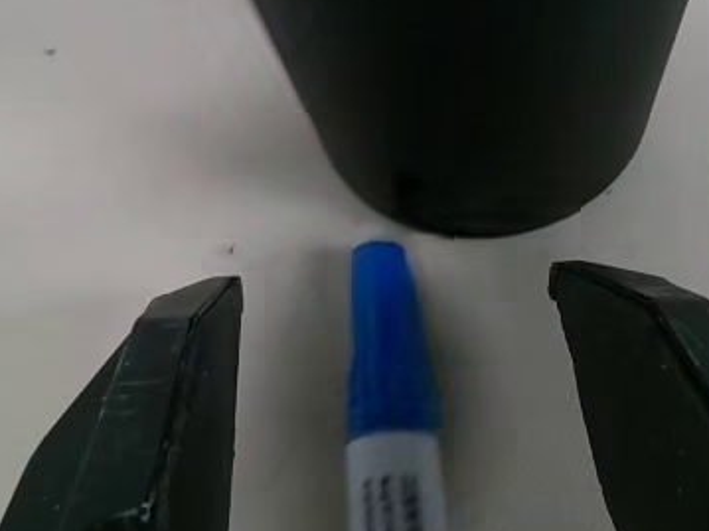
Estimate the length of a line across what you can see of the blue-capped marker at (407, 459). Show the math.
Physical span ≈ 1.2 cm
Endpoints: (348, 461), (439, 458)
Span in pixels = √((439 - 348)² + (461 - 458)²) = 91 px
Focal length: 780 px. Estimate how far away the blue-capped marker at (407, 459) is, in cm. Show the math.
Depth = focal length × physical span / span in pixels = 780 × 1.2 / 91 = 10.3 cm
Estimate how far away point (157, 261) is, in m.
0.137
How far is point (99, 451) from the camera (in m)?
0.065
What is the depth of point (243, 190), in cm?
14.2
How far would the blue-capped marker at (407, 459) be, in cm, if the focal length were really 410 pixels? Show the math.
Depth = focal length × physical span / span in pixels = 410 × 1.2 / 91 = 5.4 cm
